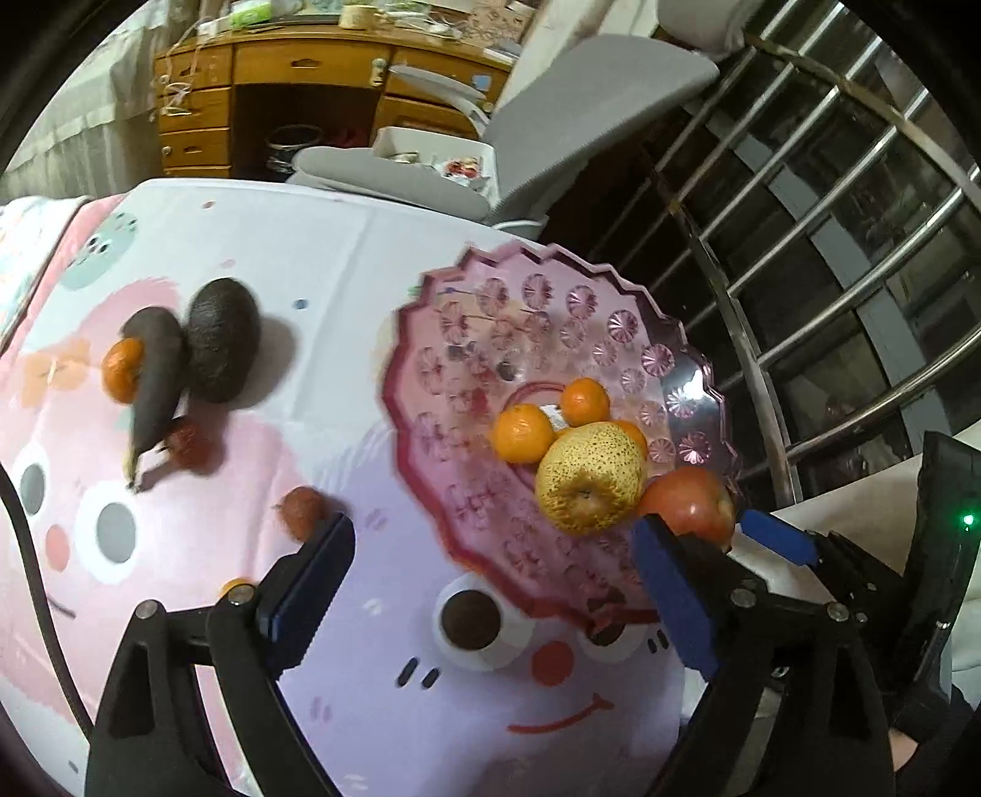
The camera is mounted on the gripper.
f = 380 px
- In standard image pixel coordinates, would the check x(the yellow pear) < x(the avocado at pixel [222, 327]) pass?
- no
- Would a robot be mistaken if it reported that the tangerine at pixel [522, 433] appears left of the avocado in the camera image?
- yes
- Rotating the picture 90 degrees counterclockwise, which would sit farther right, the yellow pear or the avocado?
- the yellow pear
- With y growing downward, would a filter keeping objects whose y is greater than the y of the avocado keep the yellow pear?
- yes
